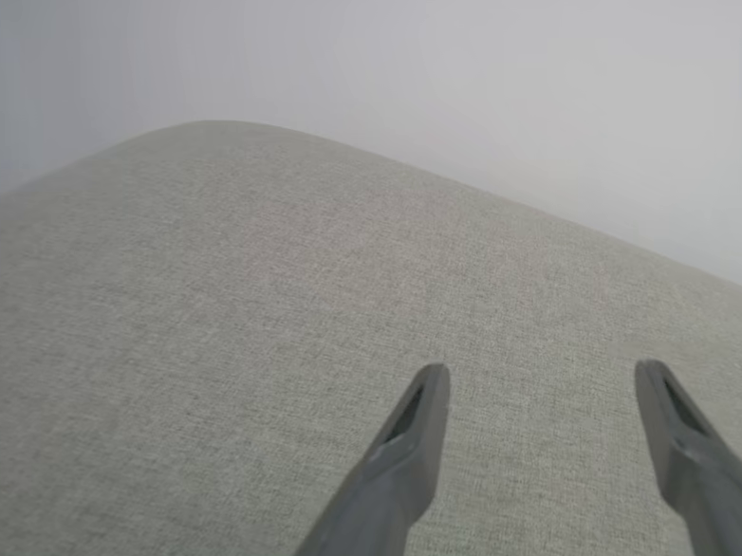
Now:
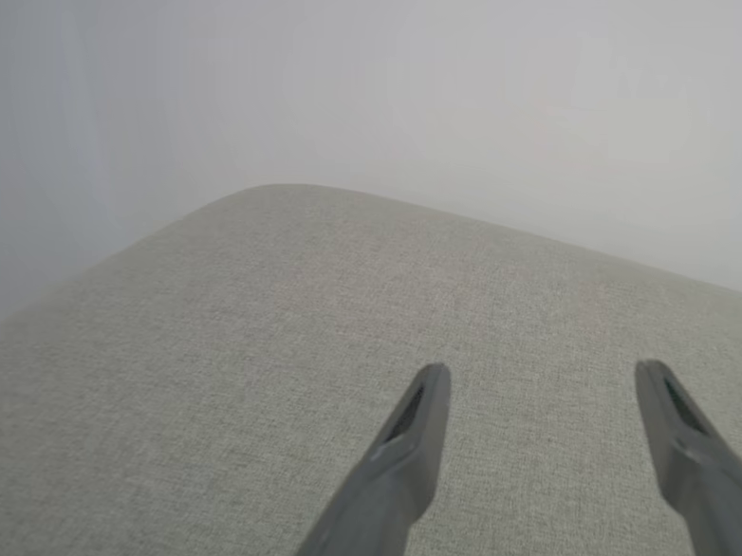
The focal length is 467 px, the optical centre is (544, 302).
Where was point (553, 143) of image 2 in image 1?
[554, 100]
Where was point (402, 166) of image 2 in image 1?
[375, 111]
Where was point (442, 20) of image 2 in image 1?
out of view
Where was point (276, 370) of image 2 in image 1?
[170, 382]
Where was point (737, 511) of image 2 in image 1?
on the gripper
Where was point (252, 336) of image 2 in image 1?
[144, 328]
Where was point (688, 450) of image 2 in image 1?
on the gripper
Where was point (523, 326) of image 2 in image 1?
[511, 328]
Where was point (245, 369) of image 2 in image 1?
[125, 379]
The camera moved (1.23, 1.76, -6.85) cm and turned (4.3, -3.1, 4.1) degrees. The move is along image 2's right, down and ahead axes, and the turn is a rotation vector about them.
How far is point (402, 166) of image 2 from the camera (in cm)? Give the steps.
In image 1: (375, 111)
Lens distortion: small
Corrected for the turn = (375, 111) rotated by (-4.3, 3.1, -4.1) degrees = (396, 165)
Parallax in x = 396 - 402 = -6 px, too small to triangulate
Depth by eye ≈ 61.8 cm
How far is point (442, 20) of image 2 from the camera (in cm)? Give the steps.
In image 1: out of view, so can't triangulate
Depth by eye ≈ 52.5 cm
